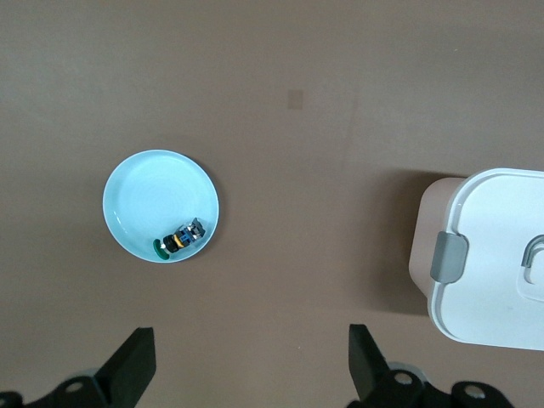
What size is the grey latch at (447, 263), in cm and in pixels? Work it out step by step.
Physical span ≈ 6.3 cm
Edges: (444, 283), (454, 234)
Apparent span = √((454 - 444)² + (283 - 234)²) = 50 px
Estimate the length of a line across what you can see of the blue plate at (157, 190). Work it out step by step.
Physical span ≈ 18.5 cm
Edges: (103, 206), (218, 206)
Apparent span = 218 - 103 = 115 px
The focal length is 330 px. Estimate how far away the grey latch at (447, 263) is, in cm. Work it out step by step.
Distance = focal length × physical span / apparent span = 330 × 6.3 / 50 = 41.6 cm
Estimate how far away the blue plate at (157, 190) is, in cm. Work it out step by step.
Distance = focal length × physical span / apparent span = 330 × 18.5 / 115 = 53.1 cm
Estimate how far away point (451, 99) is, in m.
0.525
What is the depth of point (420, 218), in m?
0.524
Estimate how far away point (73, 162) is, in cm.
53.0
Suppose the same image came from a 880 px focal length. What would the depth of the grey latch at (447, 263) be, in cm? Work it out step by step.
Distance = focal length × physical span / apparent span = 880 × 6.3 / 50 = 110.9 cm
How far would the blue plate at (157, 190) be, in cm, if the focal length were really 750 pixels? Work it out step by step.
Distance = focal length × physical span / apparent span = 750 × 18.5 / 115 = 120.7 cm
